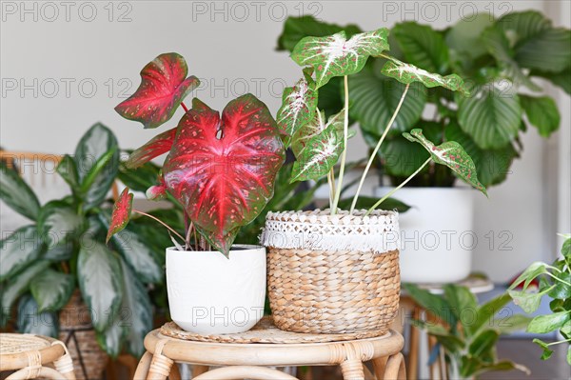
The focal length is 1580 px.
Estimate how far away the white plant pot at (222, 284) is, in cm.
209.4
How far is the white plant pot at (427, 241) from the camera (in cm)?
315.1
